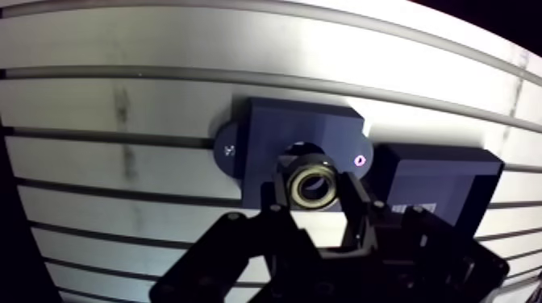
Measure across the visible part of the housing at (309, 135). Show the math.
Real span ≈ 10.6 cm
Edge pixels: (216, 163), (364, 120)
Span in pixels = √((364 - 216)² + (163 - 120)²) = 154 px
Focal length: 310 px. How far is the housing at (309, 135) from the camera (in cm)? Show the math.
Depth = focal length · real span / span in pixels = 310 · 10.6 / 154 = 21.3 cm
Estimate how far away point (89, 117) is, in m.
0.204
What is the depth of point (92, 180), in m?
0.227
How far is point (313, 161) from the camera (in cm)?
17.3
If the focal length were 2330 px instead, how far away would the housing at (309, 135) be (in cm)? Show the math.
Depth = focal length · real span / span in pixels = 2330 · 10.6 / 154 = 160.4 cm
